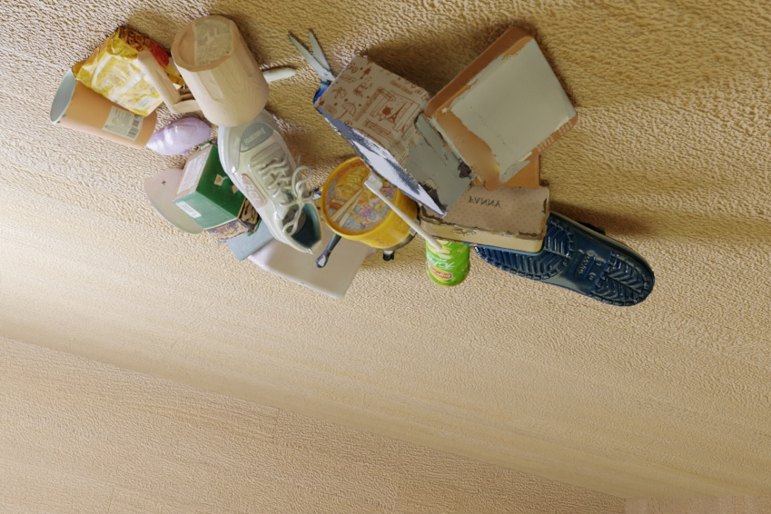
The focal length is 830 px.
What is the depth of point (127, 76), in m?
0.997
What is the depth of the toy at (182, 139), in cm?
115.9
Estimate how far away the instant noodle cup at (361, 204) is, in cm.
116.0
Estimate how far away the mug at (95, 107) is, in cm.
109.8
